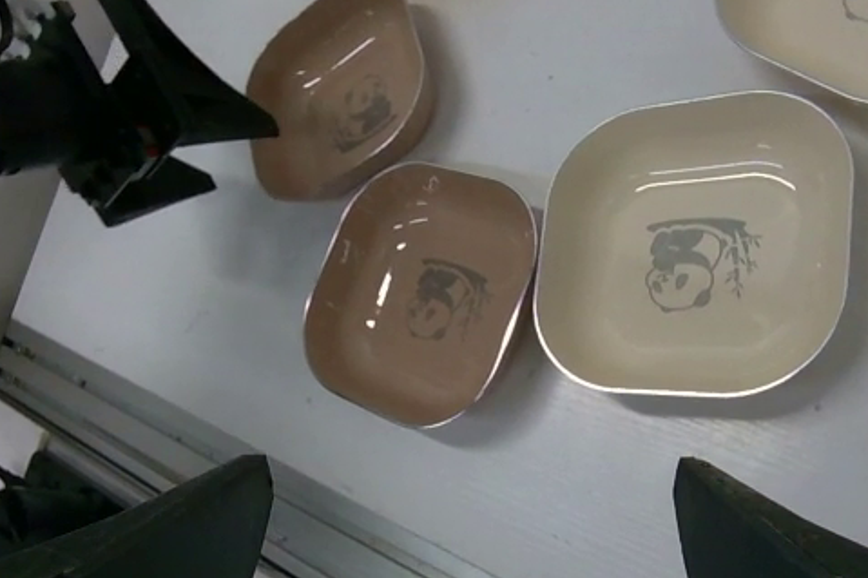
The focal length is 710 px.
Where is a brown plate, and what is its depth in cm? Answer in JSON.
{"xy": [414, 308], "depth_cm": 43.6}
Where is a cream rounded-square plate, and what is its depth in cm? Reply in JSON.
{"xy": [694, 243], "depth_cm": 35.8}
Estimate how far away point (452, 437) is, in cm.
40.9
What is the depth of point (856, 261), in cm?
32.0
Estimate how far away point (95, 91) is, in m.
0.384
